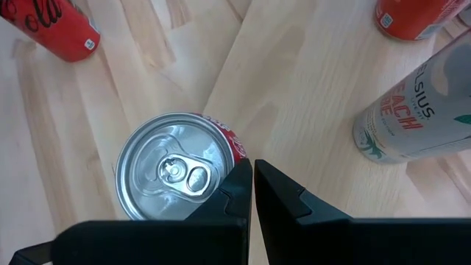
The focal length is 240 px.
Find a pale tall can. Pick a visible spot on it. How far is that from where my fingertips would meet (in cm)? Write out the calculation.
Where the fingertips would meet: pixel (257, 172), depth ~ 10.9 cm
Pale tall can: pixel (412, 110), depth ~ 13.8 cm
Forward = object depth - fingertip depth = 13.8 - 10.9 = 2.9 cm
Right of the fingertips ~ 9.3 cm
Down from the fingertips ~ -3.0 cm
Distance = sqrt(forward**2 + right**2 + down**2) = sqrt(2.9**2 + 9.3**2 + (-3.0)**2) = 10.2 cm
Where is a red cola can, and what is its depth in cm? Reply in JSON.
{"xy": [176, 173], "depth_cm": 11.5}
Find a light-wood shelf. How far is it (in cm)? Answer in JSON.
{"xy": [309, 81], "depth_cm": 24.2}
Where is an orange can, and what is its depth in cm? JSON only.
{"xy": [412, 15], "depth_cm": 21.1}
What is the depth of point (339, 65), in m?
0.244
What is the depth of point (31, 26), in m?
0.253
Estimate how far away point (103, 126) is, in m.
0.300
